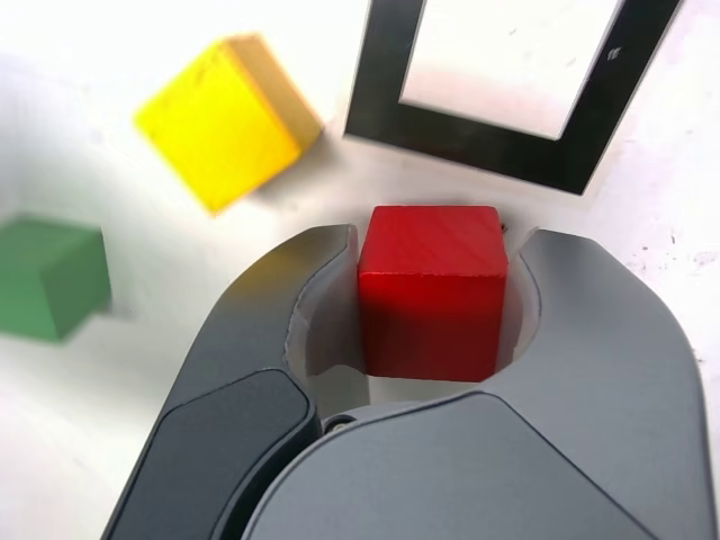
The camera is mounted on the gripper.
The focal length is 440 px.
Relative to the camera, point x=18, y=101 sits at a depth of 17.8 cm.
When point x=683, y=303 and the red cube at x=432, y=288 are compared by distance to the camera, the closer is the red cube at x=432, y=288.
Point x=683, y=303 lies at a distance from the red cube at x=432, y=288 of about 14.8 cm.
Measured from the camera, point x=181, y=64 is 16.5 cm away.
